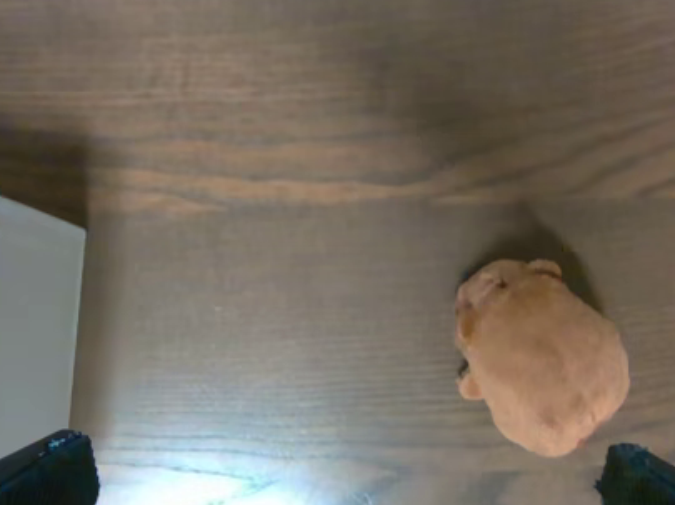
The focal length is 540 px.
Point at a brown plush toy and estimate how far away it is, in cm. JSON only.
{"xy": [539, 344], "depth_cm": 28.5}
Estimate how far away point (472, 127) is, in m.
0.376
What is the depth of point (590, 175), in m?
0.373
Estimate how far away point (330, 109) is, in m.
0.377
